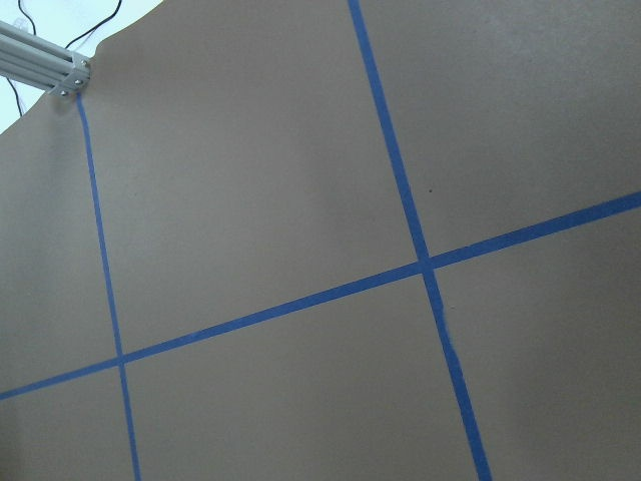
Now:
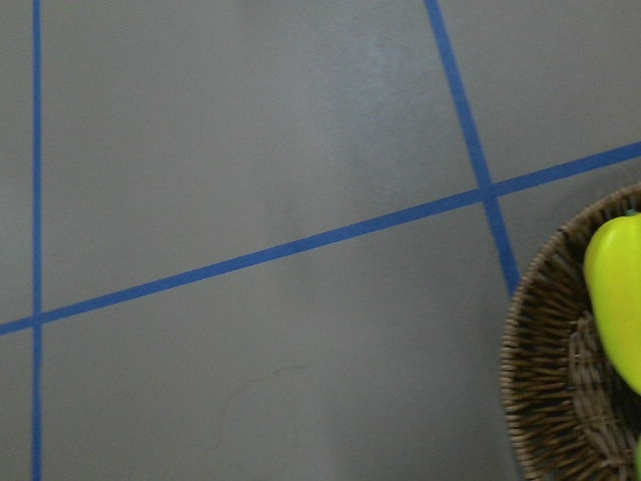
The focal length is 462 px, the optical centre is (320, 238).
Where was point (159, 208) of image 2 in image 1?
[573, 118]
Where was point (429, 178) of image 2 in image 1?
out of view
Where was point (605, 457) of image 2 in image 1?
out of view
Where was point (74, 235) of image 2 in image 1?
[449, 167]
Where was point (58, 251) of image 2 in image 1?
[430, 187]
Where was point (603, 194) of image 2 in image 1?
out of view
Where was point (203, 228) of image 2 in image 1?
out of view
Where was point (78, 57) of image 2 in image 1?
out of view
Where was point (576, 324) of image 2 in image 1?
out of view
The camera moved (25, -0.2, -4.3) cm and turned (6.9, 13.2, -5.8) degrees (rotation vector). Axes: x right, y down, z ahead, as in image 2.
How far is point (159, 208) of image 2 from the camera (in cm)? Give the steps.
Same point in image 1: (573, 118)
Lens distortion: small
Without the rotation = (573, 118) rotated by (-6.9, -13.2, 5.8) degrees = (452, 202)
Disparity in x = 452 − 159 = 293 px
Pixels from centre = 452 − 320 = 132 px
Depth = (focal length × move right − pixels from centre × move ahead) / disparity = (462 × 25 − 132 × (-4.3)) / 293 = (11550 − (-567.6)) / 293 = 12117.6 / 293 = 41.4 cm
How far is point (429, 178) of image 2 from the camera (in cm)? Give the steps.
Same point in image 1: out of view, so can't triangulate
Depth by eye ≈ 35.0 cm
